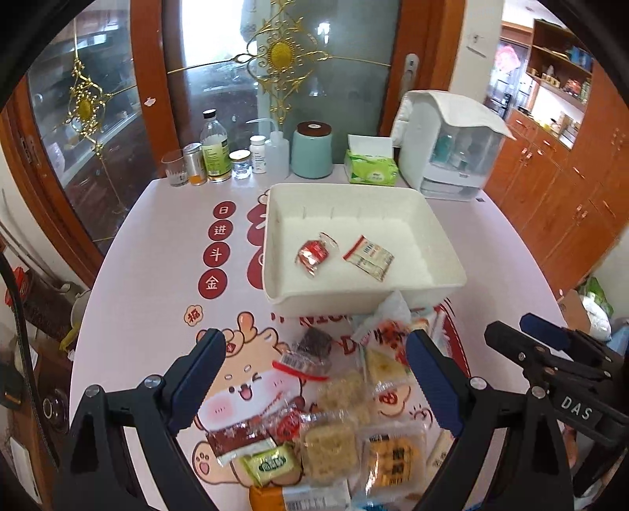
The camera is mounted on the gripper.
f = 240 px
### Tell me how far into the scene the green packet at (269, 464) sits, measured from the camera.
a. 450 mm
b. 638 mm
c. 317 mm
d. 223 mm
d. 223 mm

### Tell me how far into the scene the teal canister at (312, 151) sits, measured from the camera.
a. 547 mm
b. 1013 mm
a. 547 mm

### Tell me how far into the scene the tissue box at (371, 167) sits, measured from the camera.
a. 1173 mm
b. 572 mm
b. 572 mm

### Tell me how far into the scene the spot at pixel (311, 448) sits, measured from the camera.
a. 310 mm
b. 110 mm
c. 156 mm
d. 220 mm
d. 220 mm

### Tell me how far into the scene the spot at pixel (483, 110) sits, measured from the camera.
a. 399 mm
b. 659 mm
a. 399 mm

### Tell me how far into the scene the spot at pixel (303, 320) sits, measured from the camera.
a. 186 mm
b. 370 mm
b. 370 mm

